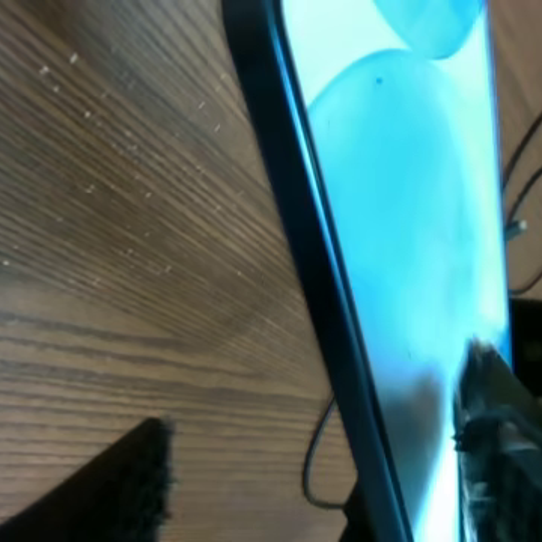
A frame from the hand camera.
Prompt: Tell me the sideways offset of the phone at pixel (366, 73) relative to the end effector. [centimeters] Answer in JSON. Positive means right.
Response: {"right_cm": 1}

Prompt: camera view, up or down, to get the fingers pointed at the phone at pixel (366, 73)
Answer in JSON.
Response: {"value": "up"}

